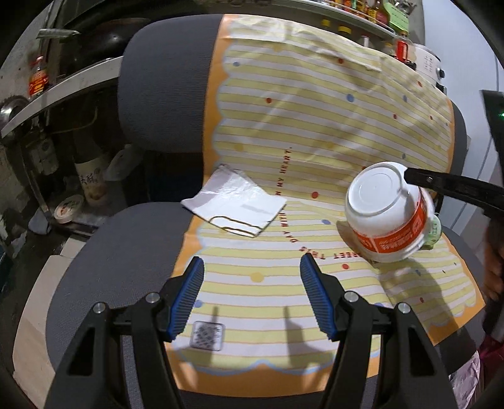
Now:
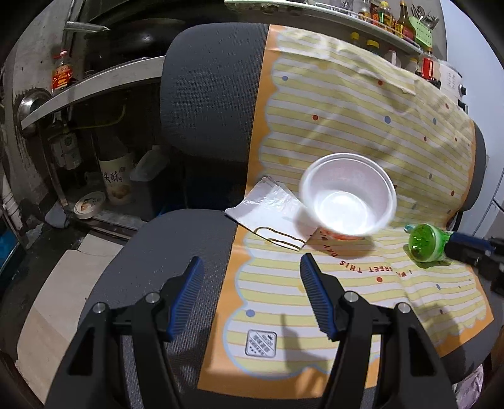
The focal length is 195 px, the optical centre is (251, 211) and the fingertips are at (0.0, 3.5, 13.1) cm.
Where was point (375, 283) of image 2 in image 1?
[341, 270]
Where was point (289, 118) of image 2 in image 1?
[242, 103]
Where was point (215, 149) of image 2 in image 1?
[170, 142]
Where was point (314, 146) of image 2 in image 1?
[270, 130]
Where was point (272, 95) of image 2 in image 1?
[223, 82]
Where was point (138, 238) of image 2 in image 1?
[98, 235]
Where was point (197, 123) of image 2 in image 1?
[152, 117]
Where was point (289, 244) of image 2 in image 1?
[245, 231]
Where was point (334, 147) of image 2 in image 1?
[291, 130]
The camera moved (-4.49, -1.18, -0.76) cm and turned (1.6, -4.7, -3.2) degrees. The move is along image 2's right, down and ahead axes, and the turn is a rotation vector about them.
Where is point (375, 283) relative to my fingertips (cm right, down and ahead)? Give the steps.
In image 1: (341, 270)
Lens distortion: too large to triangulate
Depth ≈ 21.4 cm
Right of the camera ≈ 17.0 cm
Down from the camera ≈ 9.8 cm
Offset = (right, down, depth) − fingertips = (17.0, 9.8, 21.4) − (0.0, 3.5, 13.1) = (17.0, 6.3, 8.3) cm
Between the fingers? no
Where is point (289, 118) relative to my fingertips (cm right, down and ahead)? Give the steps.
In image 1: (242, 103)
Lens distortion: too large to triangulate
Depth ≈ 28.5 cm
Right of the camera ≈ 6.2 cm
Down from the camera ≈ -15.1 cm
Offset = (right, down, depth) − fingertips = (6.2, -15.1, 28.5) − (0.0, 3.5, 13.1) = (6.2, -18.6, 15.4) cm
Between the fingers? no
